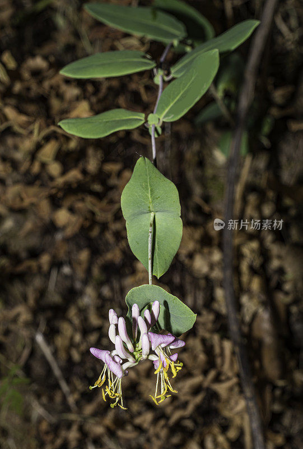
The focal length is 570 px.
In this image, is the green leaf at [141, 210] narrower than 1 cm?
No.
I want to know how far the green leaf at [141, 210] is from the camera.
24.8 cm.
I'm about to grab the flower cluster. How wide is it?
3.2 cm.
